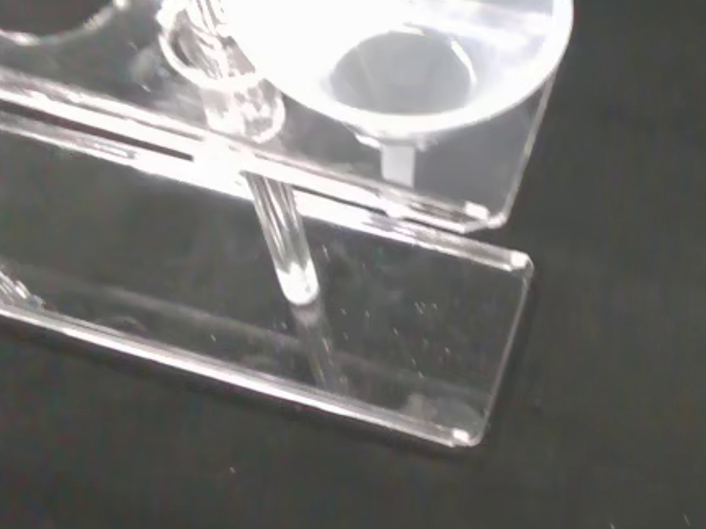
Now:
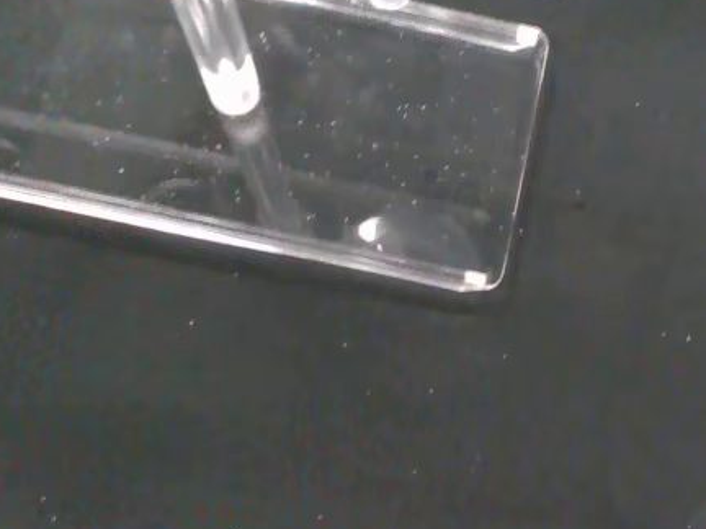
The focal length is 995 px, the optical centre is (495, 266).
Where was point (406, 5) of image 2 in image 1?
[429, 233]
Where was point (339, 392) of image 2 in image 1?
[349, 514]
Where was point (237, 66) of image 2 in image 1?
[302, 268]
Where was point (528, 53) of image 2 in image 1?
[518, 272]
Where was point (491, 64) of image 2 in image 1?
[489, 278]
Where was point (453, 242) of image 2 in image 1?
[446, 407]
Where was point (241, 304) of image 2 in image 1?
[285, 443]
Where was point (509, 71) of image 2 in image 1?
[502, 283]
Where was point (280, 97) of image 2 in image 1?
[333, 293]
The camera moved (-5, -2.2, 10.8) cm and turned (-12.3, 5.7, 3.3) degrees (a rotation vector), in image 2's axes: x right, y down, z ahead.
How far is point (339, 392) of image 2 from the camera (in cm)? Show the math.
Match in image 1: (349, 514)
Lens distortion: small
With the camera's turn undone = (349, 514) rotated by (12.3, -5.7, -3.3) degrees = (260, 309)
Parallax in y = 309 − 392 = -83 px
Pixels from centre = 309 − 266 = 43 px
Depth = (focal length × move down − pixels from centre × move ahead) / parallax = (995 × (-2.2) − 43 × 10.8) / (-83) = (-2189 − 464.4) / (-83) = -2653.4 / (-83) = 32.0 cm
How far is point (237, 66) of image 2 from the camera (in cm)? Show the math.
Match in image 1: (302, 268)
Lens distortion: small
With the camera's turn undone = (302, 268) rotated by (12.3, -5.7, -3.3) degrees = (185, 63)
Parallax in x = 185 − 237 = -52 px
Pixels from centre = 185 − 495 = -310 px
Depth = (focal length × move right − pixels from centre × move ahead) / parallax = (995 × (-5) − (-310) × 10.8) / (-52) = (-4975 − (-3348)) / (-52) = -1627 / (-52) = 31.3 cm
